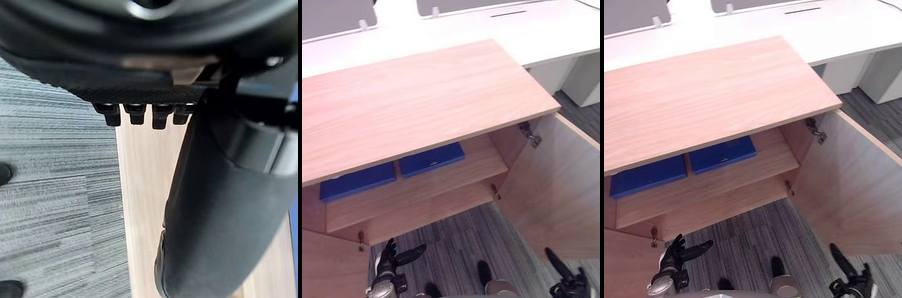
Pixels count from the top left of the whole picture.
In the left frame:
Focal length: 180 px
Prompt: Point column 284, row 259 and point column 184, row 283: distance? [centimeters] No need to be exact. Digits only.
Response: 32

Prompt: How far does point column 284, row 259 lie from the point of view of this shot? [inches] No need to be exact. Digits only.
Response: 11

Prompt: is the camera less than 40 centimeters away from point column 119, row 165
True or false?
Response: false

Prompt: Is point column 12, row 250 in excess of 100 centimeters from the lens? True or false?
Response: false

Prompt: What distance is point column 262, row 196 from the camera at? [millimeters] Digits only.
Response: 47

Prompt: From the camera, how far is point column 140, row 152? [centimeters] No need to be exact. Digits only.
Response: 64

